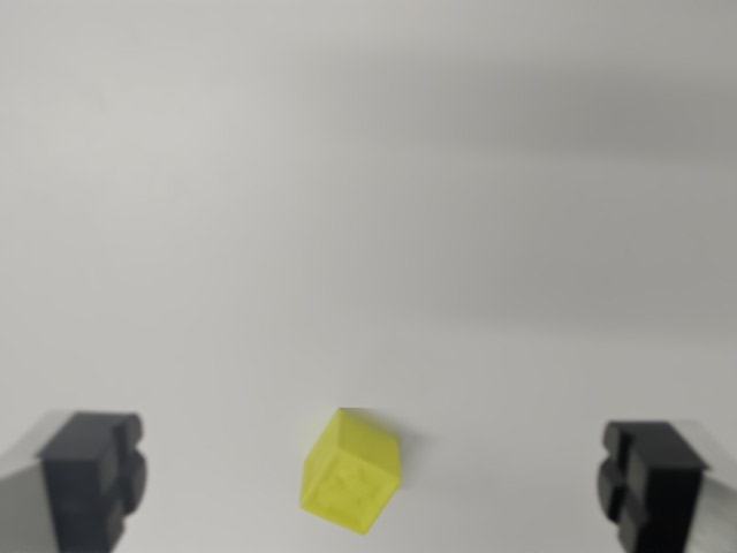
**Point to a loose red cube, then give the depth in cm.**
no loose red cube visible

**Please report the distance between the lens and the spot at pixel 164,115. In cm, please.**
38.3 centimetres

